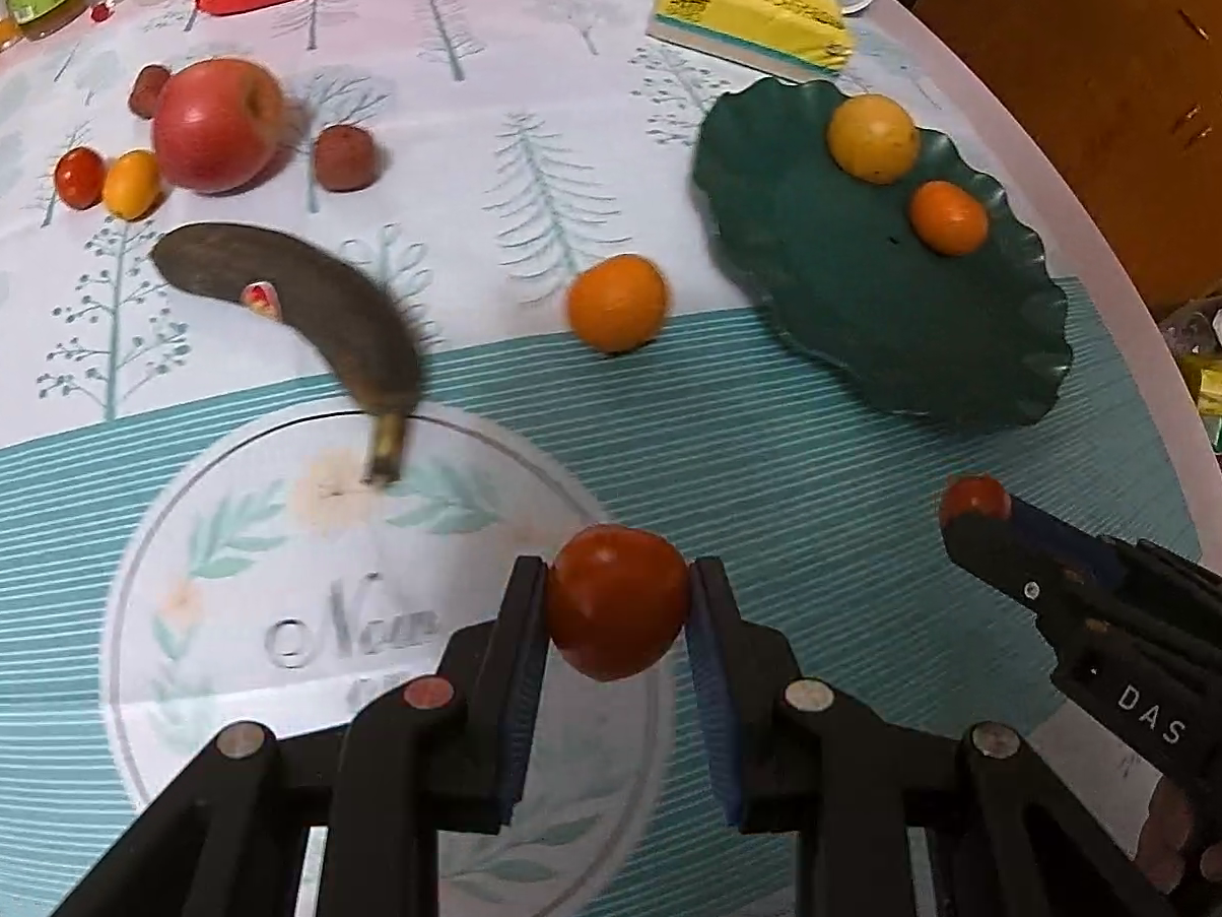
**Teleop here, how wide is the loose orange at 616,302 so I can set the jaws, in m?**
Approximately 0.040 m.

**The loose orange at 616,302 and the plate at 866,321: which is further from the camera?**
It's the plate.

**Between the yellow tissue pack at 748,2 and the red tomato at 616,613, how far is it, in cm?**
Close to 39.3 cm.

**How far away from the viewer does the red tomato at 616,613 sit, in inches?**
4.2 in.

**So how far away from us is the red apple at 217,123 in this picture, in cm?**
It's about 21.1 cm away.

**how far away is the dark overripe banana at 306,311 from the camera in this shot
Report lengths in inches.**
That's 8.1 in.

